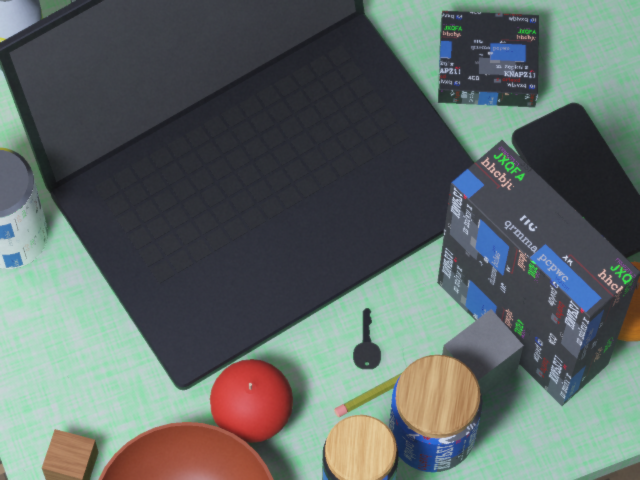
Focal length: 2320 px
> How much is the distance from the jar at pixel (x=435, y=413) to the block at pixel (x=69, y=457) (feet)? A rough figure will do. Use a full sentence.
From the jar at pixel (x=435, y=413) to the block at pixel (x=69, y=457) it is 1ft.
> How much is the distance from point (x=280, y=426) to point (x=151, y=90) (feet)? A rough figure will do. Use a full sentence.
From point (x=280, y=426) to point (x=151, y=90) it is 1ft.
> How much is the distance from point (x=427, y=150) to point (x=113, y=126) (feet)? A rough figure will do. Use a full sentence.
From point (x=427, y=150) to point (x=113, y=126) it is 1ft.
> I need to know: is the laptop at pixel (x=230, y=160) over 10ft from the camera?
no
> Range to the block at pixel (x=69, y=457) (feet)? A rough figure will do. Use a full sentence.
The block at pixel (x=69, y=457) has a depth from the camera of 6ft.
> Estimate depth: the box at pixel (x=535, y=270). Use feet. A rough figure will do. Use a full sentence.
The box at pixel (x=535, y=270) lies at roughly 6ft from the camera.
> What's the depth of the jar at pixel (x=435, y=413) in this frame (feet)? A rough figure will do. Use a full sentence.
The depth at the jar at pixel (x=435, y=413) is 6ft.
